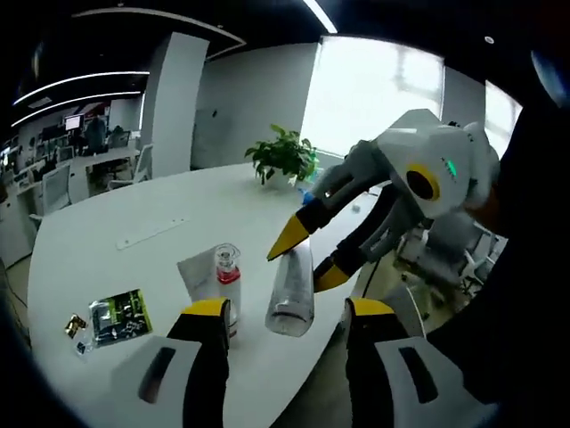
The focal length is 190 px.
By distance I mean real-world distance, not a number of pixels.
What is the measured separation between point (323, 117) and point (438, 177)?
2.631m

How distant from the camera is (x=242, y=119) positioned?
9.435 ft

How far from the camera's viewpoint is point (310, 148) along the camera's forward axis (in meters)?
1.161

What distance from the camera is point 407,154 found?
0.092 metres

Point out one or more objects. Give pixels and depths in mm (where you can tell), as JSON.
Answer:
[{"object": "green sachet", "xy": [117, 316]}, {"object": "potted plant", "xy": [283, 157], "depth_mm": 990}, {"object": "small gold packet", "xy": [75, 325]}, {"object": "red band", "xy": [228, 275]}, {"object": "clear bottle", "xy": [291, 290]}, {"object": "white table", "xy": [107, 218]}]

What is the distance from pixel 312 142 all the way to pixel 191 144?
2755mm

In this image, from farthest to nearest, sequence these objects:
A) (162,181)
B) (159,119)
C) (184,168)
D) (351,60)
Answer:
(184,168), (159,119), (351,60), (162,181)

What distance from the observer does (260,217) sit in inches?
29.33

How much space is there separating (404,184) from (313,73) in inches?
111.75

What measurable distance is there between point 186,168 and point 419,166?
11.291ft

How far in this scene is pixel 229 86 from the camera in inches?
110.07

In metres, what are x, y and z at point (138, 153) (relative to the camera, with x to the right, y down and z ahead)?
(-1.922, -0.770, 1.758)

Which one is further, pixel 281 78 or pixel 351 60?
pixel 281 78

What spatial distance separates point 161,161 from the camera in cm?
240.4

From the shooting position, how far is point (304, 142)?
1.134 m

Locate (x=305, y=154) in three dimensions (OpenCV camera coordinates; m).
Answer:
(0.099, -0.337, 1.037)

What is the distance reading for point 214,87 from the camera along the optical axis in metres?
2.950

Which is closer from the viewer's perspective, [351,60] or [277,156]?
[277,156]
